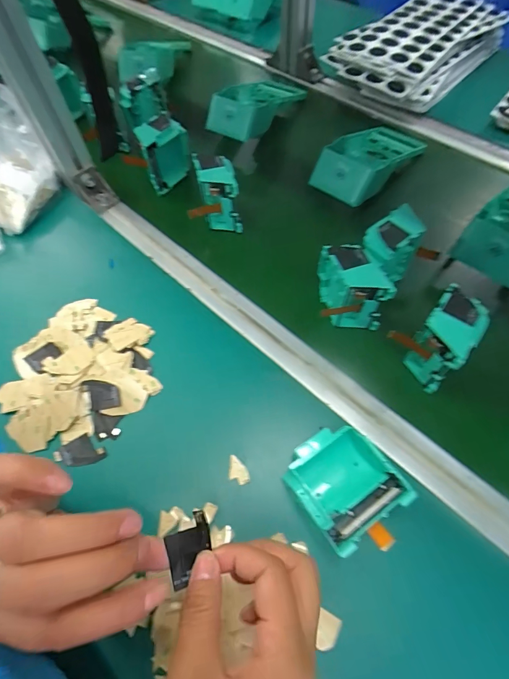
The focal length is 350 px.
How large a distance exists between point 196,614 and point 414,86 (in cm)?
69.1

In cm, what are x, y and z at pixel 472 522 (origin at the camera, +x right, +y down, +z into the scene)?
(17.8, 14.9, 28.2)

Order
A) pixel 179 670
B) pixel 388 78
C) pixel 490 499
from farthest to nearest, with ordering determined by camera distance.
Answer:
pixel 388 78 → pixel 490 499 → pixel 179 670

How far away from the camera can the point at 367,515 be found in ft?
0.84

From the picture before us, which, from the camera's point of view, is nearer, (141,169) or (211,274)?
(211,274)

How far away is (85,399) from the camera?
346mm

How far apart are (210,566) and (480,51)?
0.87 m

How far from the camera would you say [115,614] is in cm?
15.5

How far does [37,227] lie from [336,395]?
0.44 metres

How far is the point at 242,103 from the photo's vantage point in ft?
1.70

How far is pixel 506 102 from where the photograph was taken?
0.54m

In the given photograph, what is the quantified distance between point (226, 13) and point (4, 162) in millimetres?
588

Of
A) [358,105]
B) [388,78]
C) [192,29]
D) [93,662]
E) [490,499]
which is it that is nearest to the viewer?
[93,662]

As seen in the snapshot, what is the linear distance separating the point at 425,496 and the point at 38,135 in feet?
1.93

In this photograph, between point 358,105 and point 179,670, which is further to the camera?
point 358,105

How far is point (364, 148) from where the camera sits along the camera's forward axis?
1.691 feet

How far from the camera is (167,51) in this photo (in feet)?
2.29

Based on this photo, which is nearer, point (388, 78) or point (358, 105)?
point (388, 78)

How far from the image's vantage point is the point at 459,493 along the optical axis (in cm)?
29.3

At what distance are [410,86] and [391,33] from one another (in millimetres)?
134

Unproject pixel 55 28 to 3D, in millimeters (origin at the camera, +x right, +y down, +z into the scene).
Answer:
(-406, -635, 743)

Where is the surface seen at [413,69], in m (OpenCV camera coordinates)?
(0.242, -0.410, 0.543)

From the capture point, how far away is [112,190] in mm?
500
